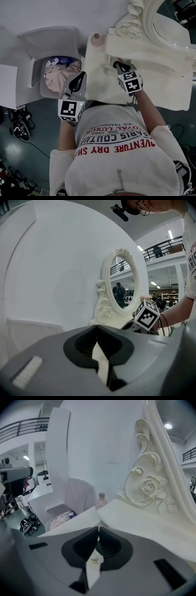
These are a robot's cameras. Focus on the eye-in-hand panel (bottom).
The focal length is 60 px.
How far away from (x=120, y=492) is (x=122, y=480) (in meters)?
0.055

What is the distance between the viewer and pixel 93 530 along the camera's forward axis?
0.293 feet

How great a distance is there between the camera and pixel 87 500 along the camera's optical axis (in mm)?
420

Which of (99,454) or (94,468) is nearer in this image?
(99,454)

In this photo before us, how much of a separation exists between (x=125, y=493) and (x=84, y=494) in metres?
0.310

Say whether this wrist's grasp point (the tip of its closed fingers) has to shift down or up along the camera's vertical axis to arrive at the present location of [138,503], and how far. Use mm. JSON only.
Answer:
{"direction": "up", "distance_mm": 34}

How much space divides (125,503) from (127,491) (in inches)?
2.13

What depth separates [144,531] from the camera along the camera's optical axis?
116mm

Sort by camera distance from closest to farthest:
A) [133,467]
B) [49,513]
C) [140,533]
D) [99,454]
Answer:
[140,533], [133,467], [99,454], [49,513]

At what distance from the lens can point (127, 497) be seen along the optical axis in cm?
21.3

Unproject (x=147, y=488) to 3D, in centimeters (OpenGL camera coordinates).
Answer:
(14.8, 3.0, -14.0)

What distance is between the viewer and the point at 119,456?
21.6 centimetres

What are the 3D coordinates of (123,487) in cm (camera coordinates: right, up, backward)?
(11.9, 5.1, -25.3)

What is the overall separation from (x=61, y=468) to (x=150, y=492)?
823 millimetres

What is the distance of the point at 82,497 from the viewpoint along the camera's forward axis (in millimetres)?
461

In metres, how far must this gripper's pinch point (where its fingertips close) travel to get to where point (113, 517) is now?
0.085

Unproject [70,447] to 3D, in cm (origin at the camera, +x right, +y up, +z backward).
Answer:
(-30.7, 55.1, -47.9)

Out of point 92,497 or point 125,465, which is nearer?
point 125,465

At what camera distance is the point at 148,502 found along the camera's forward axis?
159 mm

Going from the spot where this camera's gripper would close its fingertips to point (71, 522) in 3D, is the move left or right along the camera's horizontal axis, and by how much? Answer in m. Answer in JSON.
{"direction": "left", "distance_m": 0.124}

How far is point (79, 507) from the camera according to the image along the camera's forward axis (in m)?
0.491

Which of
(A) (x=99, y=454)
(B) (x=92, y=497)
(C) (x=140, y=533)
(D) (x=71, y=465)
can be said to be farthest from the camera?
(D) (x=71, y=465)

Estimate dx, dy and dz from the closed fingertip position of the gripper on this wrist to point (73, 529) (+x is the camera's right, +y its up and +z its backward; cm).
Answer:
(-10.3, -8.2, -11.0)

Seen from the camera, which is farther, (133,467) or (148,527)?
(133,467)

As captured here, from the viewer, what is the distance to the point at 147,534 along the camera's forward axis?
0.107 meters

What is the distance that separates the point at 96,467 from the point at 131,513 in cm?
31.0

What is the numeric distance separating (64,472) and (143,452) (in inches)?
30.44
